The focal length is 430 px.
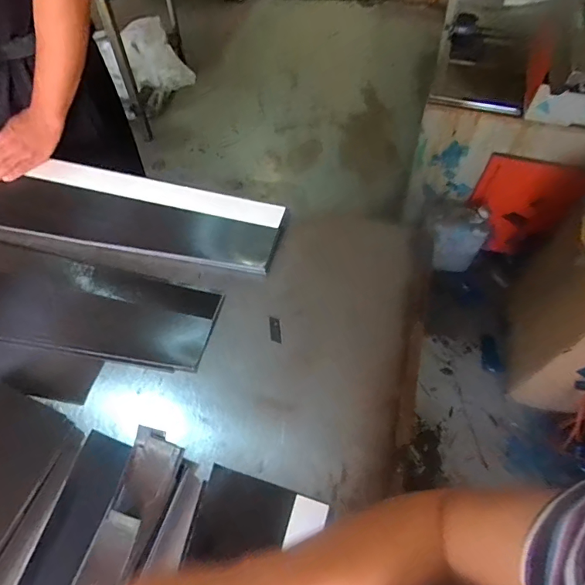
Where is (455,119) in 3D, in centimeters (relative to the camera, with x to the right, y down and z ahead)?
(44.0, -46.4, 124.1)

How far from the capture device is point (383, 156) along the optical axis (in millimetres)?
1795

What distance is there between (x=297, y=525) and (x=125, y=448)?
0.810ft

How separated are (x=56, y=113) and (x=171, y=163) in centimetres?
114.6

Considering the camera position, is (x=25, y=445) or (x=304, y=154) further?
(x=304, y=154)

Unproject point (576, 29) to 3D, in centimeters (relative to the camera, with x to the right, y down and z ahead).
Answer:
(54.9, -50.4, 91.1)

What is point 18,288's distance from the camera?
2.355 ft

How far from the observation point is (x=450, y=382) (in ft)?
4.515

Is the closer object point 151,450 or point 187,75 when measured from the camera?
point 151,450

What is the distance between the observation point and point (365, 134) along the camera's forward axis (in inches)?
75.61

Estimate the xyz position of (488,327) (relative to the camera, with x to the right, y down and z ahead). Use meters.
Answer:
(0.648, 0.121, 1.465)

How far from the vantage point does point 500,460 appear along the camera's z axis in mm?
1249

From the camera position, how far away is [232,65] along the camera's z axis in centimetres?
208.1

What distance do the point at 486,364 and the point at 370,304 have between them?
897 mm

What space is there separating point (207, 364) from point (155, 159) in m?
1.527

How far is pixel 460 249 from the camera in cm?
142.1

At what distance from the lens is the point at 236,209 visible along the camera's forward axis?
2.617ft

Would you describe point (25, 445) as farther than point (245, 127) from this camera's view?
No

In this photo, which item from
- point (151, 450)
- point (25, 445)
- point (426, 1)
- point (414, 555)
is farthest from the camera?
point (426, 1)

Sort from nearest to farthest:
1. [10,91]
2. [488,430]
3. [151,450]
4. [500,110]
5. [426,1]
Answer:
1. [151,450]
2. [10,91]
3. [500,110]
4. [488,430]
5. [426,1]

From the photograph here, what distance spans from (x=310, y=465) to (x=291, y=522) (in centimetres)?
7.4

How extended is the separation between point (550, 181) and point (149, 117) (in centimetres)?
163.0

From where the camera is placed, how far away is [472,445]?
127.6 centimetres
